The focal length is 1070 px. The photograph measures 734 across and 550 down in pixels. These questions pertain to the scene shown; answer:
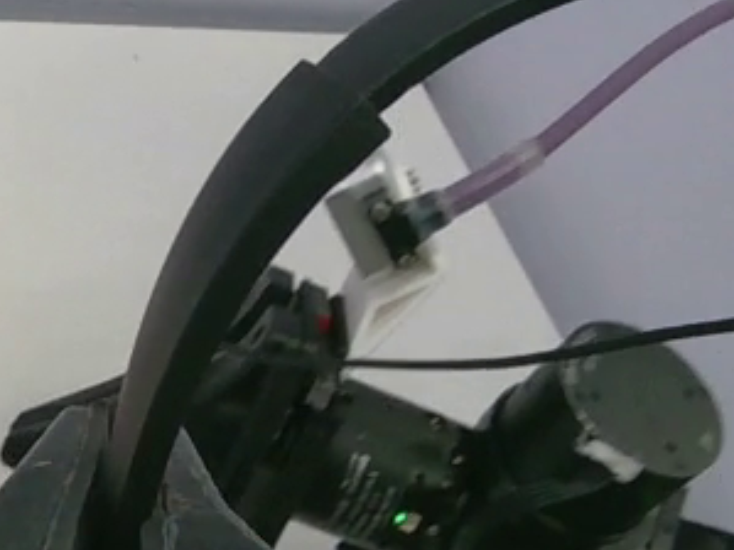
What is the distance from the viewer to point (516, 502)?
367 millimetres

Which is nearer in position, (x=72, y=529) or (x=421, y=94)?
(x=72, y=529)

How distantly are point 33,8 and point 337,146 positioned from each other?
2.598ft

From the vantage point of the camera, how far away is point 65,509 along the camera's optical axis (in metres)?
0.100

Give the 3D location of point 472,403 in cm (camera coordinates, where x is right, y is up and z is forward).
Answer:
(7.5, -9.8, 83.1)

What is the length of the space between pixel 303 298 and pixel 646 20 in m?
0.623

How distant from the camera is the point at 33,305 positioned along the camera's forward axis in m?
0.659

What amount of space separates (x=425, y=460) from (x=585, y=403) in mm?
66

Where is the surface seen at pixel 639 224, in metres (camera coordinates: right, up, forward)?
(0.216, 0.040, 0.931)

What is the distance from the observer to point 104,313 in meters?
0.688

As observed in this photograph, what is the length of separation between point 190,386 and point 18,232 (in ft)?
2.041

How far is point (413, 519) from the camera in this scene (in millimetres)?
376

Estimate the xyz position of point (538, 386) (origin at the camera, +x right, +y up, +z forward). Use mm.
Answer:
(52, -36, 351)

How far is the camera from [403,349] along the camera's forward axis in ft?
2.715

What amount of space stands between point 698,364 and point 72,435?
0.829m

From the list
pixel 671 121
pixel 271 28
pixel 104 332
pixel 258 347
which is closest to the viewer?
pixel 258 347

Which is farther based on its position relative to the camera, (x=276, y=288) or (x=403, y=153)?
(x=403, y=153)

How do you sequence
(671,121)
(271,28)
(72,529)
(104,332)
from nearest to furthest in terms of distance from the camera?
(72,529) → (104,332) → (671,121) → (271,28)

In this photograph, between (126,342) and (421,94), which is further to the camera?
(421,94)

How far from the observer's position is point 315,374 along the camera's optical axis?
0.355 meters

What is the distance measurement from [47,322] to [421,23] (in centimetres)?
59.6

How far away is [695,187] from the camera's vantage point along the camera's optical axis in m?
0.894

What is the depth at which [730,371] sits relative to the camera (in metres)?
0.877
